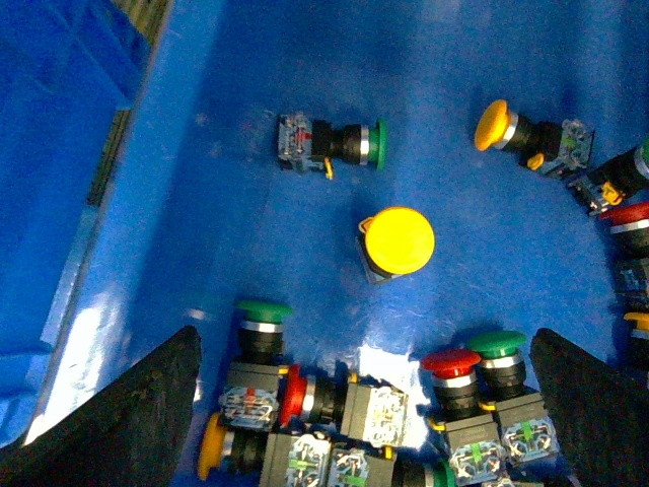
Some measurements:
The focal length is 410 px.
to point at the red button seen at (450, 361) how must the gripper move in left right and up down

Centering the claw on the red button seen at (450, 361) means moving it 6.7cm right and 10.7cm down.

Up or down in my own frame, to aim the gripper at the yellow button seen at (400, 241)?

To aim directly at the yellow button seen at (400, 241), the end effector must shift, in its own frame, down.

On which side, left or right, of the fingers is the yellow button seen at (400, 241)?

Horizontally, the yellow button seen at (400, 241) is offset from the gripper to the right.

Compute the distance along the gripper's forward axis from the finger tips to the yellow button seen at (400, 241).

Moving straight along its axis, the tool tip reaches the level of the yellow button seen at (400, 241) after 10.6cm.

